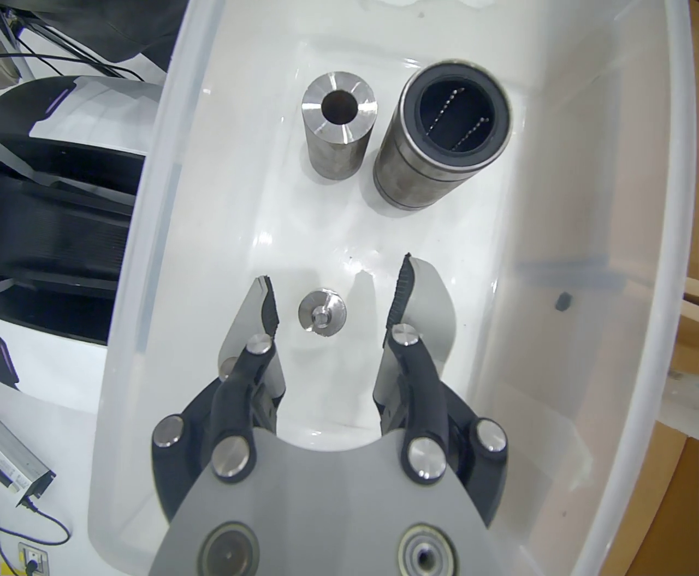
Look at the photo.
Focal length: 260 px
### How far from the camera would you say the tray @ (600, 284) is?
110mm

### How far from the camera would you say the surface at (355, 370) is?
183mm

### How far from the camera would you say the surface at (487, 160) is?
109mm

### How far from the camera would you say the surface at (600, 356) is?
104mm

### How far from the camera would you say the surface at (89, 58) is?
401mm

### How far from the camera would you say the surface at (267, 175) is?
178mm

